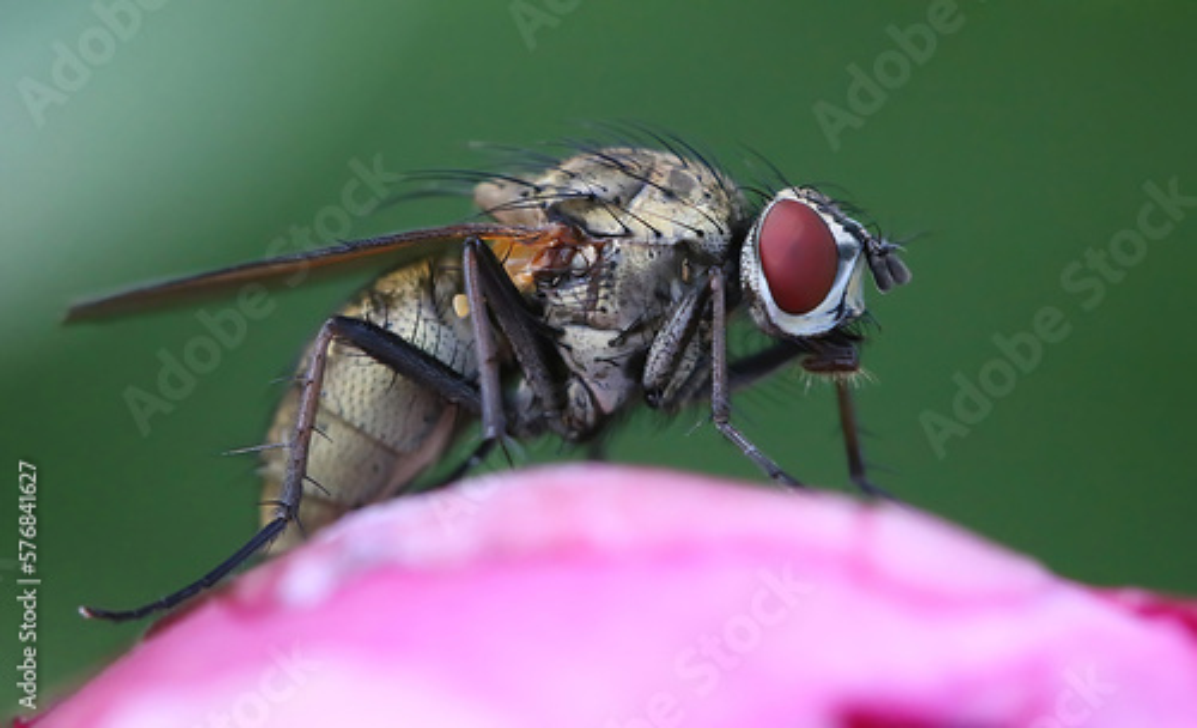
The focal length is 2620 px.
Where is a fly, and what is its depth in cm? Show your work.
Pixel: (551, 324)
Edges: (84, 611), (882, 238)
Size in pixels = √((882 − 84)² + (611 − 238)²) = 881 px
Actual size ≈ 1.0 cm
Distance = focal length × actual size ÷ size in pixels = 2620 × 1.0 ÷ 881 = 3.0 cm
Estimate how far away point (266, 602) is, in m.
0.018
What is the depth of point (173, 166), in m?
0.031
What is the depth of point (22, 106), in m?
0.030
